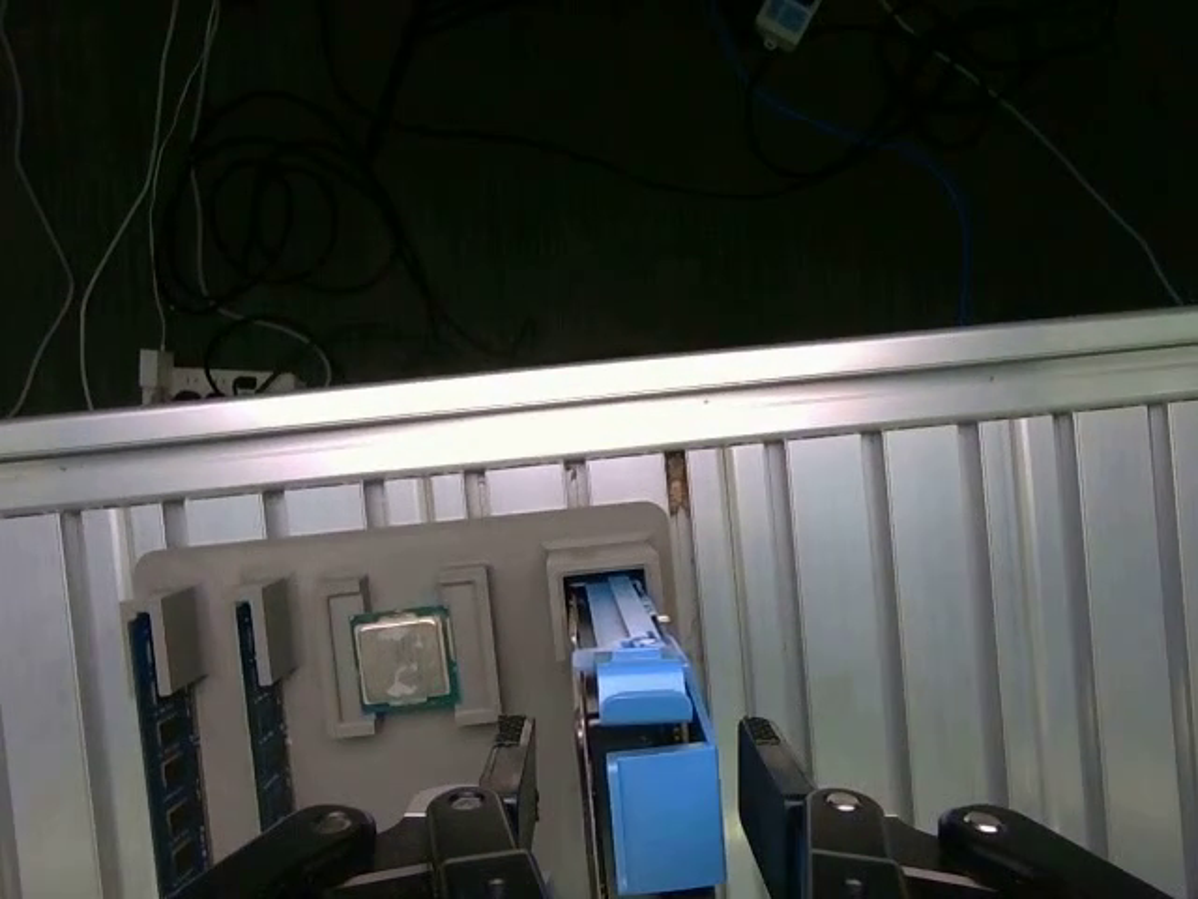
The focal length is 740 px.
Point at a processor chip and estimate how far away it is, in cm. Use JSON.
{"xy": [401, 647], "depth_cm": 27.1}
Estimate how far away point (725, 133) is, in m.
1.11
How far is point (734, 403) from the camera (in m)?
0.29
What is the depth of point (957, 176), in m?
1.12
